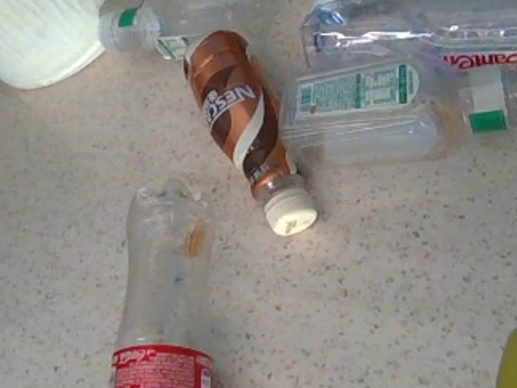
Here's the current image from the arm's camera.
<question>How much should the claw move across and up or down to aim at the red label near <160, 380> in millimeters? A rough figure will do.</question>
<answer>left 12, then down 210</answer>
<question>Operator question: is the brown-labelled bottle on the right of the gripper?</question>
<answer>Yep.</answer>
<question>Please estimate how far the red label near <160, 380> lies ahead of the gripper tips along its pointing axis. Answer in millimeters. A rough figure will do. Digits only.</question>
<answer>183</answer>
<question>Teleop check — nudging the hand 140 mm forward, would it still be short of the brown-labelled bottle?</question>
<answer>Yep.</answer>
